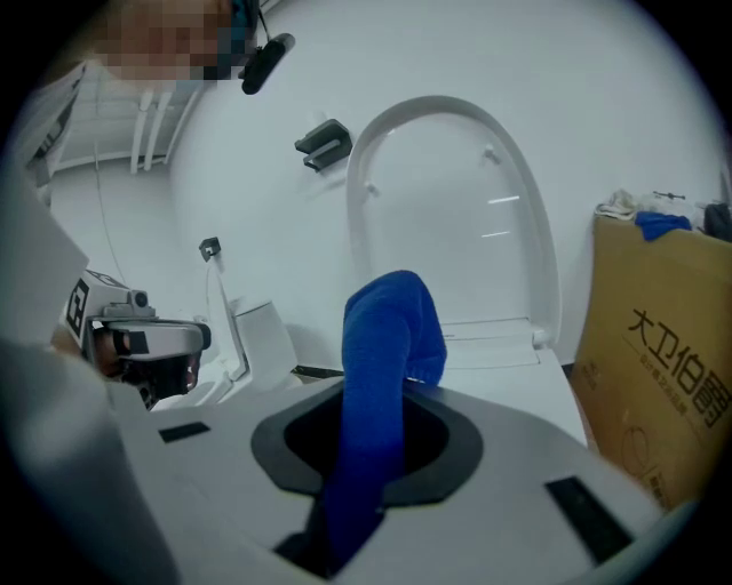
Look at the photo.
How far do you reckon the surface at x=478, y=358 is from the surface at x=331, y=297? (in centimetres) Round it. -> 58
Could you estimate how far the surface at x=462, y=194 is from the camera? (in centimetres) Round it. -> 28
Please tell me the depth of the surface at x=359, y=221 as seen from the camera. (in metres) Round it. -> 0.37
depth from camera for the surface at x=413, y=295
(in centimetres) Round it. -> 10
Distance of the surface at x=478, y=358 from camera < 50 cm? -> yes
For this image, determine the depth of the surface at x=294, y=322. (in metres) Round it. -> 0.89
